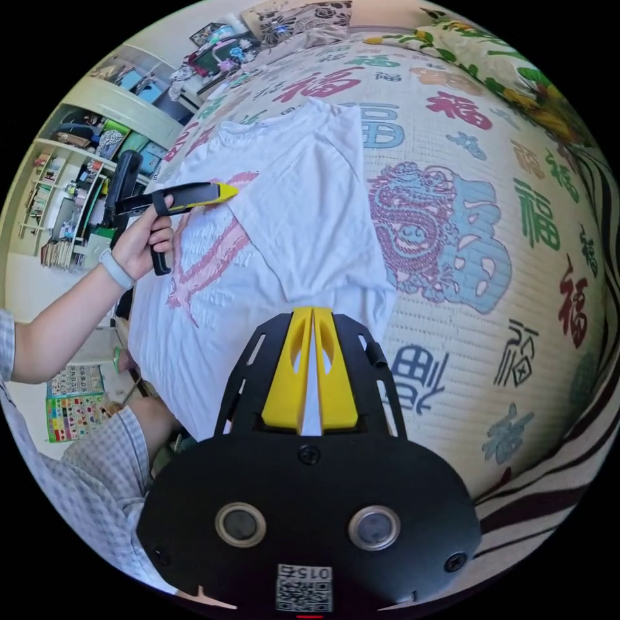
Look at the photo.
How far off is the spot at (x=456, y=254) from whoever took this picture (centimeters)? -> 12.9 cm
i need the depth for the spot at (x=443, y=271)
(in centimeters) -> 13.3 cm
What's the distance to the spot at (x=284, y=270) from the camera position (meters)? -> 0.186 m
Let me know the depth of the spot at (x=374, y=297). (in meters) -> 0.153 m
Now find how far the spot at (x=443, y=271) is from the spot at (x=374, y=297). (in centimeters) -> 6.8 cm
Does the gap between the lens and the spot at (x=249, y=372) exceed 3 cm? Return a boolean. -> true
